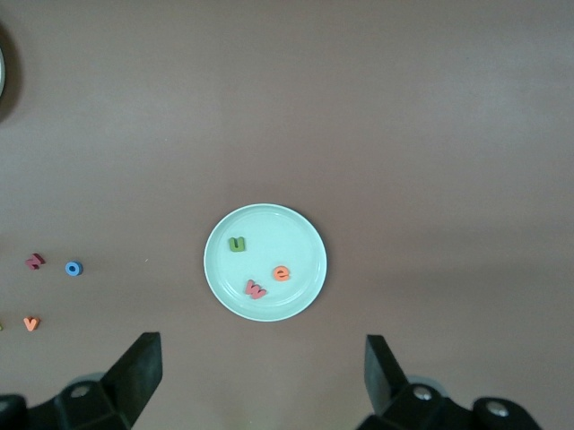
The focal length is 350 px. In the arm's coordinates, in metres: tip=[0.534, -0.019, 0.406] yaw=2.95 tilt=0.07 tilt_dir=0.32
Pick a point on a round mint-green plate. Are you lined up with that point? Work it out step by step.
Round mint-green plate: at (278, 235)
Going straight down, the gripper lands at: (294, 217)
Error right in the picture ≈ -0.028 m
Error up in the picture ≈ -0.031 m
Picture right, in the arm's axes = (cos(yaw), sin(yaw)) = (cos(2.95), sin(2.95)) = (-0.982, 0.190)
Picture up, in the arm's axes = (-sin(yaw), cos(yaw)) = (-0.190, -0.982)
Move = error right · picture right + error up · picture up = -0.028 · (-0.982, 0.190) + (-0.031) · (-0.190, -0.982) = (0.033, 0.025) m
Target = tip + move = (0.534, -0.019) + (0.033, 0.025) = (0.567, 0.006) m
Length of the move = √(0.033² + 0.025²) = 0.041 m
Lined up (within 0.02 m)? 0.041 ≥ 0.02, so no
